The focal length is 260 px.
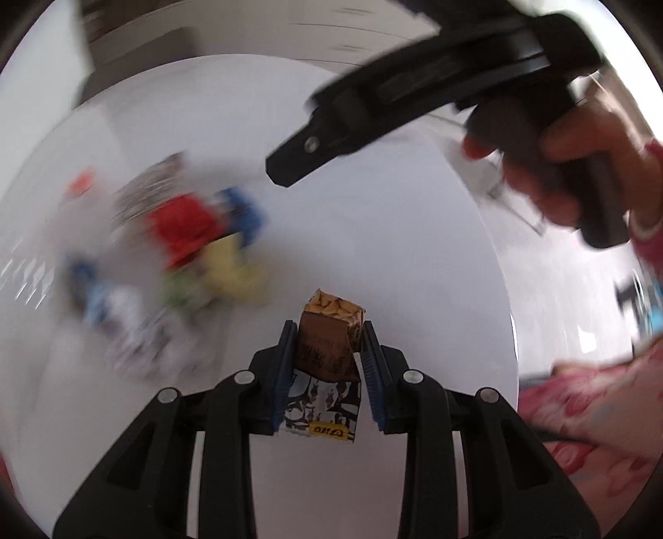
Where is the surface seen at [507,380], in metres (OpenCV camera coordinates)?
(0.155, 0.094, 0.163)

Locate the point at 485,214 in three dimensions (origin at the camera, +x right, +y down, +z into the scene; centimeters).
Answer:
(94.0, -33.0, 127.9)

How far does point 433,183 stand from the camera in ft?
0.820

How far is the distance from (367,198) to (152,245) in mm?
201

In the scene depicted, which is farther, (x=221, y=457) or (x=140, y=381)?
(x=140, y=381)

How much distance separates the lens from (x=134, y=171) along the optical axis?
22.7 cm

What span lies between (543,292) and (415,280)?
59.00 inches

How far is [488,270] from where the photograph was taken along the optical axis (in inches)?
8.23

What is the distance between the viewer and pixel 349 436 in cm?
9.4

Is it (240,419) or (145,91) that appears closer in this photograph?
(240,419)

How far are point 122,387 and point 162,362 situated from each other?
4.7 centimetres

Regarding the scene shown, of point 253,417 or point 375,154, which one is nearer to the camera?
point 253,417

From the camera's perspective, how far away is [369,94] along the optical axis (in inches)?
2.54

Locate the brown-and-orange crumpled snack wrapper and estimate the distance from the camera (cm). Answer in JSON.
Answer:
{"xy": [330, 346], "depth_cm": 10.8}

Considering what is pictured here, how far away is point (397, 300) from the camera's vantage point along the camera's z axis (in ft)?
0.616

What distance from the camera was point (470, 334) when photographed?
0.590ft

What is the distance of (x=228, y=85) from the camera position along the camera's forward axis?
1.079 ft

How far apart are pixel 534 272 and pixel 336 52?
1.909 meters
